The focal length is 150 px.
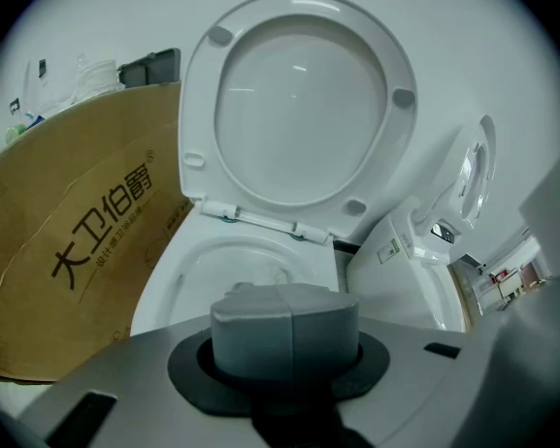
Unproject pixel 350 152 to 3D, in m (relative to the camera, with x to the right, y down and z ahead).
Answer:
(0.112, -0.115, 0.210)

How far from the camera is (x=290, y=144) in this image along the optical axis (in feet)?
0.707

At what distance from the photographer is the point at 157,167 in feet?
1.146

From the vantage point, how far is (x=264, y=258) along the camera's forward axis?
1.209 feet

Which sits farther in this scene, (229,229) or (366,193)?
(229,229)

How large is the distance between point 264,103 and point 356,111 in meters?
0.134

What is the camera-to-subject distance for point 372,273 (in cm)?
55.6

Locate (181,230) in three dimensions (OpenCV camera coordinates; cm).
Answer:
(-20.6, 1.1, 27.1)

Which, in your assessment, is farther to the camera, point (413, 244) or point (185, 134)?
point (413, 244)

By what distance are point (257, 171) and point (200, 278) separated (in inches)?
10.35

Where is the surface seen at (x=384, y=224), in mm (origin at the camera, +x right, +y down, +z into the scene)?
(463, -3, 571)

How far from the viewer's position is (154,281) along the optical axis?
19.2cm

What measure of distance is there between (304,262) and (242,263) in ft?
0.531

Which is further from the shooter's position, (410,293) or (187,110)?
(410,293)

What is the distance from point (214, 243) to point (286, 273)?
0.188 m

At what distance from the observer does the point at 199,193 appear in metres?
0.267

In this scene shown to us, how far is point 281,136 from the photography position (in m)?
0.209

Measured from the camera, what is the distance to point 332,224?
0.966 feet

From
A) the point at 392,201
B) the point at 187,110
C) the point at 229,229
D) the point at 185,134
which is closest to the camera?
the point at 187,110

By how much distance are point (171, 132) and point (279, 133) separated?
1.296 feet

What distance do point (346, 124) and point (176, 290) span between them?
0.413 m

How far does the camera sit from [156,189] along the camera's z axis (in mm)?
370

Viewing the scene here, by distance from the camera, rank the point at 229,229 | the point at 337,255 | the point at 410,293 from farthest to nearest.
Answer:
the point at 337,255, the point at 410,293, the point at 229,229
